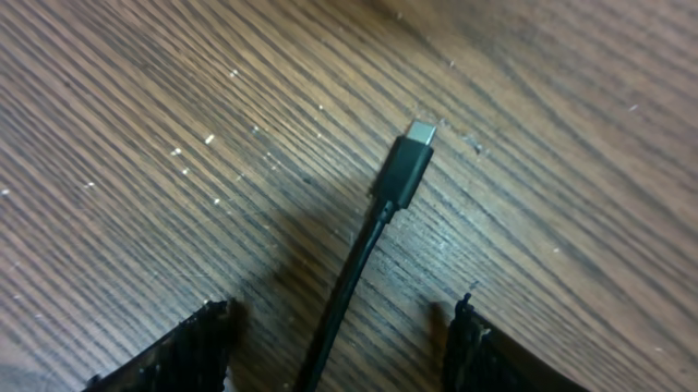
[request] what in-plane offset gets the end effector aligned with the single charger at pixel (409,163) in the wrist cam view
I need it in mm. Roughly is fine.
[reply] Move 19 mm right and 35 mm up to align with the single charger at pixel (409,163).
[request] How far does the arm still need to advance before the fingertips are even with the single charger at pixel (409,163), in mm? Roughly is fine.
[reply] Around 30 mm forward.
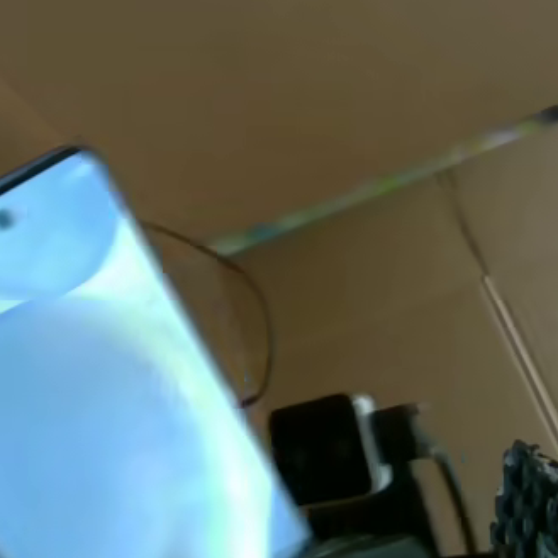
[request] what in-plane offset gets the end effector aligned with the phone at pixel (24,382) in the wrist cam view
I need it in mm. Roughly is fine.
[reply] Move 32 mm left and 22 mm up to align with the phone at pixel (24,382).
